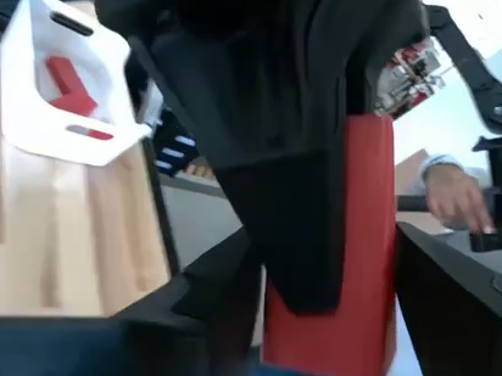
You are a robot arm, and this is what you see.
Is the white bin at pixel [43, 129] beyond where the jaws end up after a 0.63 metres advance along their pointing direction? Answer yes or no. No.
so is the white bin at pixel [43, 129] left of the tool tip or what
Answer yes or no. Yes.
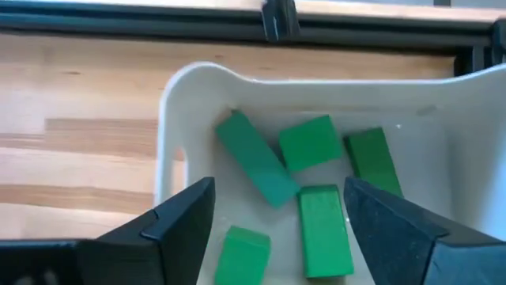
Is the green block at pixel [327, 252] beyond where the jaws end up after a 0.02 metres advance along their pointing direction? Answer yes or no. Yes.
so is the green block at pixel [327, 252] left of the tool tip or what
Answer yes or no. No.
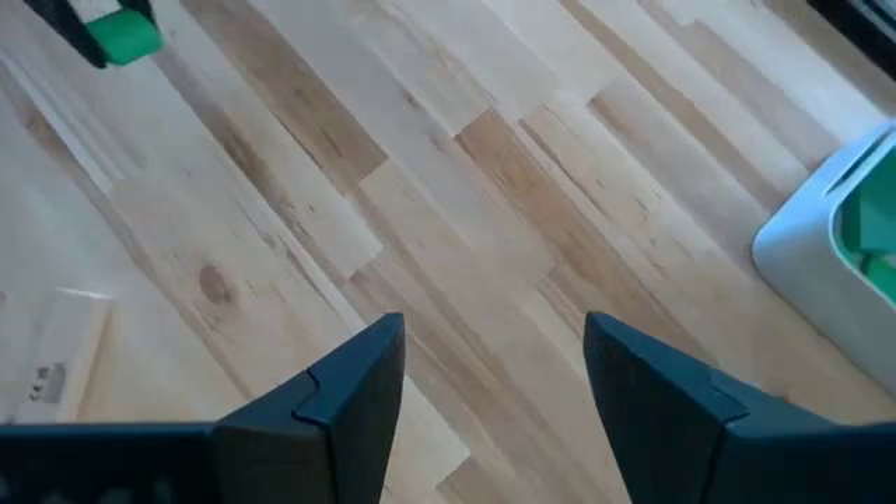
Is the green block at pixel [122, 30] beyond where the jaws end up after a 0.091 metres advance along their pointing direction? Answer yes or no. Yes.
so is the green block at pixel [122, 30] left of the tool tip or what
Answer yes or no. Yes.
